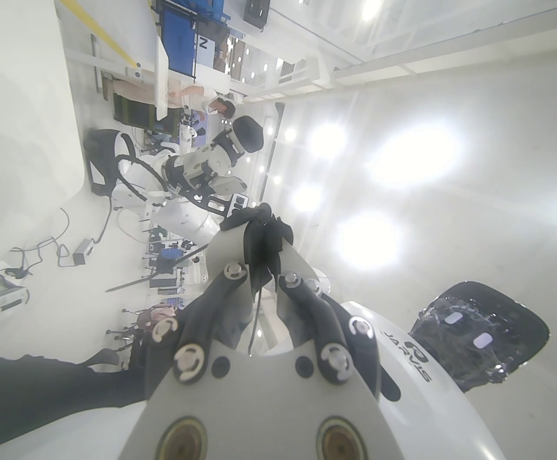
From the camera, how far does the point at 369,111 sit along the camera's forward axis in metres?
4.142

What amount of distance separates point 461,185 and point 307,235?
299.2cm

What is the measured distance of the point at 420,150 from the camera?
3.495m

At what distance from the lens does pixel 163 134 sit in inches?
114.64

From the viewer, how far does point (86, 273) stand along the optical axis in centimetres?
196.9

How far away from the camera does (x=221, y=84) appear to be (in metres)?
5.117

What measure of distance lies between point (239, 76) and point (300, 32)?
6.631 feet

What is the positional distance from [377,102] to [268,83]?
3266 mm

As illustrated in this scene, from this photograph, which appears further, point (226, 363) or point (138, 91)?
point (138, 91)

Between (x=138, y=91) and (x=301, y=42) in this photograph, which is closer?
(x=138, y=91)

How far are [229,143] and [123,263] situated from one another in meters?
3.521

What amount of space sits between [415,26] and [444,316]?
18.145 ft

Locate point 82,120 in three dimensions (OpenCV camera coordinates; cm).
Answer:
(-171.1, -99.5, 179.1)

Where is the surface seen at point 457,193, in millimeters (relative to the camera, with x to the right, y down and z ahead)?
(3059, -561, 3137)

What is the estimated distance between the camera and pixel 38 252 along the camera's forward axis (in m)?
1.321

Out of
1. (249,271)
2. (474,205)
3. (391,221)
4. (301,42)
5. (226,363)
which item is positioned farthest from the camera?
(301,42)

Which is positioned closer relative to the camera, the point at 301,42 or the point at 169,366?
the point at 169,366

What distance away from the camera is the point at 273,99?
19.870ft

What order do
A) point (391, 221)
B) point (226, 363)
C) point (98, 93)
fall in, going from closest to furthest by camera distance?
point (226, 363) → point (98, 93) → point (391, 221)

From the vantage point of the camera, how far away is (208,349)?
0.062 m

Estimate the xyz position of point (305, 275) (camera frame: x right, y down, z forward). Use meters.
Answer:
(0.019, 0.023, 0.097)

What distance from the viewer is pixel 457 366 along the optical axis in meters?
0.354

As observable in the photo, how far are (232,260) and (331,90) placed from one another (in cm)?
603.0
